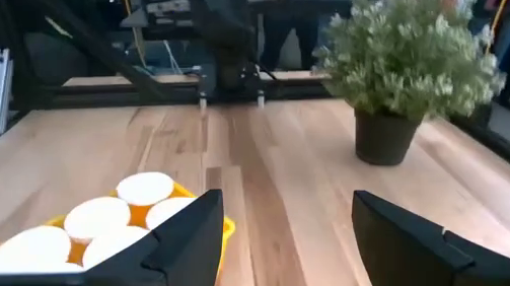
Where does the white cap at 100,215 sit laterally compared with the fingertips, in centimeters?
Left: 13 centimeters

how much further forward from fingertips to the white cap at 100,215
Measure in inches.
5 inches

